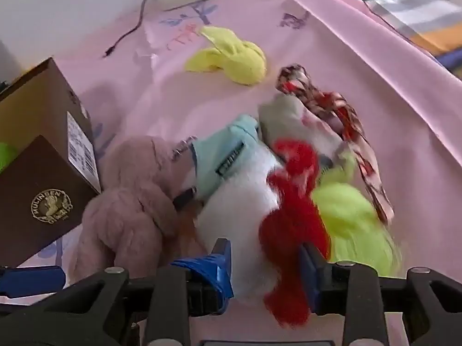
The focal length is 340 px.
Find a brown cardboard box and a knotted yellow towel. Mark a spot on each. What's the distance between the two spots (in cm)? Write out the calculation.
Brown cardboard box: pixel (38, 199), depth ~ 27.5 cm
Knotted yellow towel: pixel (242, 60), depth ~ 38.4 cm
Gap in the image plane ~ 24.5 cm
Depth gap = 38.4 - 27.5 = 10.9 cm
Straight-line distance = sqrt(gap in the image plane**2 + depth gap**2) = sqrt(24.5**2 + 10.9**2) = 26.8 cm
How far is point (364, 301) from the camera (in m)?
0.07
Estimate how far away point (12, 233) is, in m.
0.27
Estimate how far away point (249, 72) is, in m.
0.39
